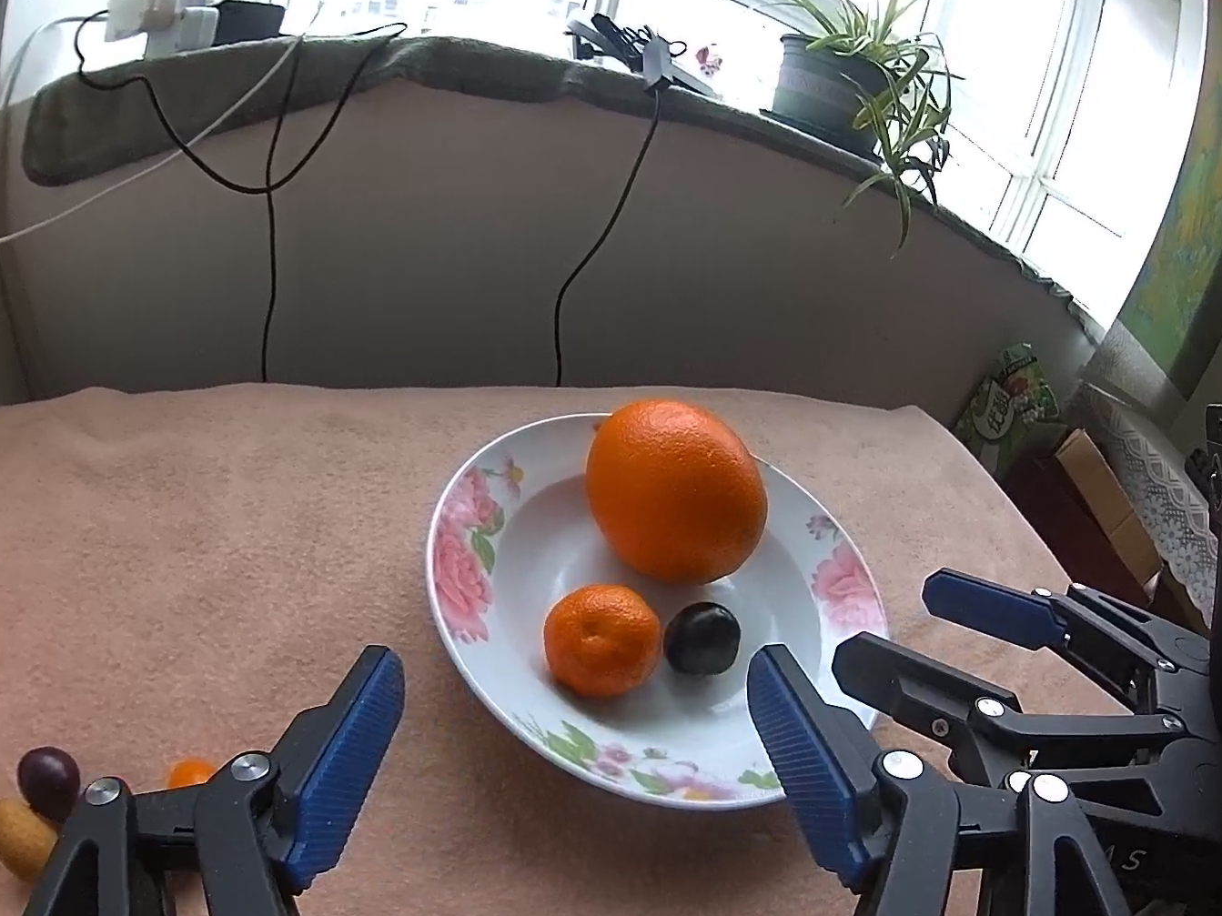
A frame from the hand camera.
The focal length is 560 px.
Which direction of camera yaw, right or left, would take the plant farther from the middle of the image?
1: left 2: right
1
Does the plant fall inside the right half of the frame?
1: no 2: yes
2
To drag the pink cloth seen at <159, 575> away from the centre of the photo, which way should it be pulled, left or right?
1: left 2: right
1
